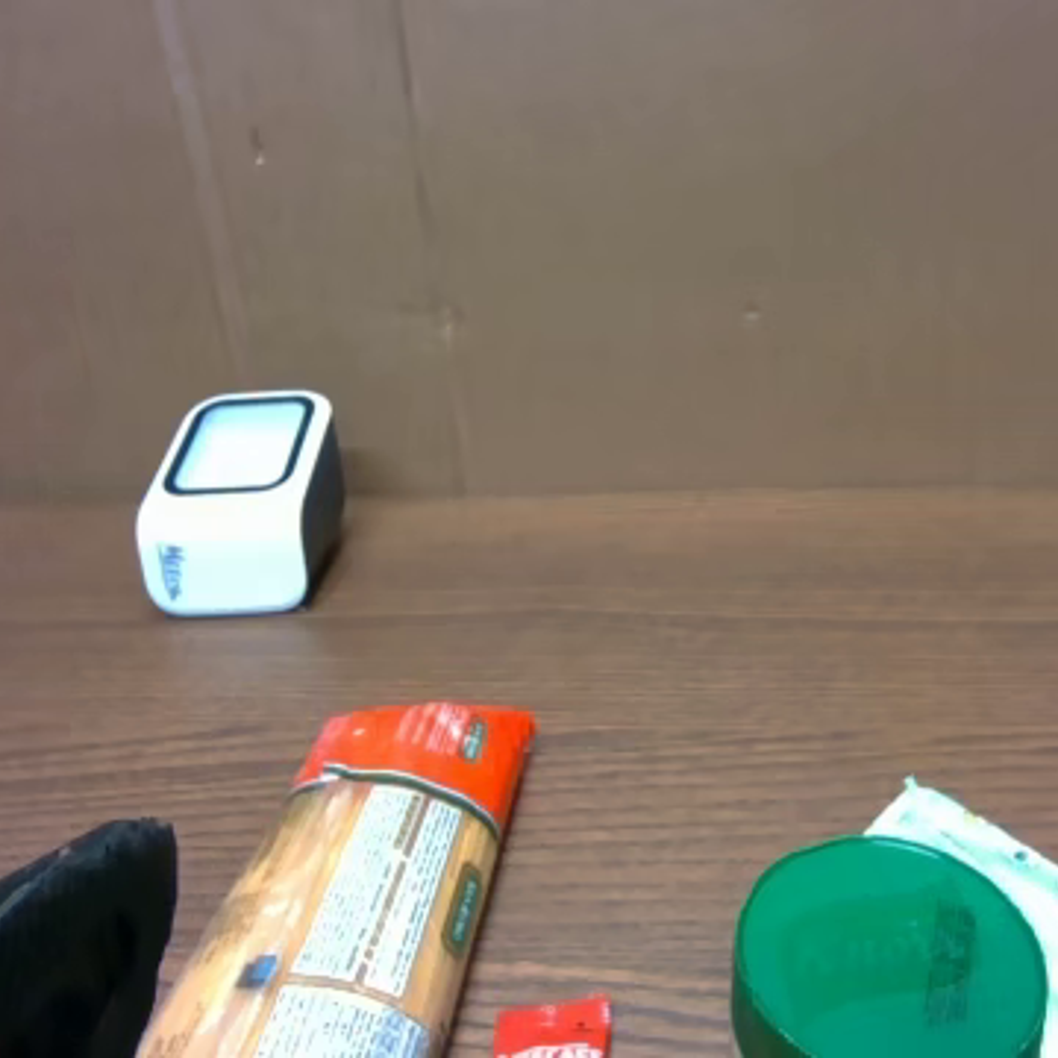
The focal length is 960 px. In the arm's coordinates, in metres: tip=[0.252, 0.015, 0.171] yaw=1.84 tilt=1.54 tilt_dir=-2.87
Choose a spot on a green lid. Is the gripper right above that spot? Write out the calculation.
Green lid: at (886, 950)
Where the gripper would land: below the image
Offset right in the image ≈ 0.048 m
Offset up in the image ≈ 0.068 m
Image right, in the arm's axes = (cos(yaw), sin(yaw)) = (cos(1.84), sin(1.84)) = (-0.266, 0.964)
Image up, in the arm's axes = (-sin(yaw), cos(yaw)) = (-0.964, -0.266)
Move = offset right × image right + offset up × image up = 0.048 × (-0.266, 0.964) + 0.068 × (-0.964, -0.266) = (-0.078, 0.028) m
New position = tip + move = (0.252, 0.015) + (-0.078, 0.028) = (0.174, 0.043) m
Length of the move = √((-0.078)² + 0.028²) = 0.083 m
Lined up (within 0.02 m)? 0.083 ≥ 0.02, so no
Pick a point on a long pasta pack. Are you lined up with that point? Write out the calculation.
Long pasta pack: at (324, 974)
Where the gripper would land: below the image
Offset right in the image ≈ -0.092 m
Offset up in the image ≈ 0.109 m
Image right, in the arm's axes = (cos(yaw), sin(yaw)) = (cos(1.84), sin(1.84)) = (-0.266, 0.964)
Image up, in the arm's axes = (-sin(yaw), cos(yaw)) = (-0.964, -0.266)
Move = offset right × image right + offset up × image up = -0.092 × (-0.266, 0.964) + 0.109 × (-0.964, -0.266) = (-0.081, -0.118) m
New position = tip + move = (0.252, 0.015) + (-0.081, -0.118) = (0.171, -0.103) m
Length of the move = √((-0.081)² + (-0.118)²) = 0.143 m
Lined up (within 0.02 m)? 0.143 ≥ 0.02, so no
